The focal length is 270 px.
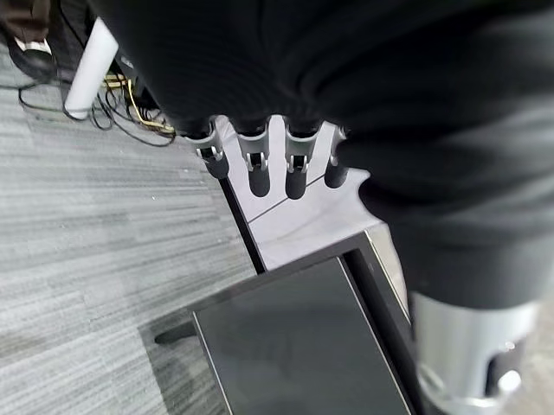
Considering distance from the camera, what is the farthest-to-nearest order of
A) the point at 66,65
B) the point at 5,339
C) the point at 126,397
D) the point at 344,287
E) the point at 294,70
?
1. the point at 66,65
2. the point at 126,397
3. the point at 5,339
4. the point at 344,287
5. the point at 294,70

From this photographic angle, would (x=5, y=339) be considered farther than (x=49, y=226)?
No

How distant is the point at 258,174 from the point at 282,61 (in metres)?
0.109

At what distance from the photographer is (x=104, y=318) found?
1.915 feet

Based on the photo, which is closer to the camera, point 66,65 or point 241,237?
point 66,65

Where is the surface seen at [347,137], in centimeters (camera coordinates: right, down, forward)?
(1.7, -2.3, 7.0)

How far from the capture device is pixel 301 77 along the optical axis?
61mm

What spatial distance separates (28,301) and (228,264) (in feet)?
1.574

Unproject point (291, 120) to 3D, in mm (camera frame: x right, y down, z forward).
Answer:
(4, -41, 108)

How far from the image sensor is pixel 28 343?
48.0 cm

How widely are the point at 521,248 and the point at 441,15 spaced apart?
44mm

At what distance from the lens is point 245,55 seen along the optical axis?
6.1cm

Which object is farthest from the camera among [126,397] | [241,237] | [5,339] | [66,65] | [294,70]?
[241,237]

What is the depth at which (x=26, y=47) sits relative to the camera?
0.607m

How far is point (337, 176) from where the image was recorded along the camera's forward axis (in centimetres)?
16.1

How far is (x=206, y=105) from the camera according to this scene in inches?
3.25

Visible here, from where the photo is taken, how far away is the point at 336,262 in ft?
1.104

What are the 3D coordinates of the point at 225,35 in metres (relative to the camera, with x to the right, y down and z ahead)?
(-0.012, -0.040, 0.057)

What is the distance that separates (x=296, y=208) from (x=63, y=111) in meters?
0.654

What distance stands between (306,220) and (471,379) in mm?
751

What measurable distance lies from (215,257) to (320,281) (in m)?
0.569

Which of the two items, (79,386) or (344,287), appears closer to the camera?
(344,287)

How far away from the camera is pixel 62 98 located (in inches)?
26.72
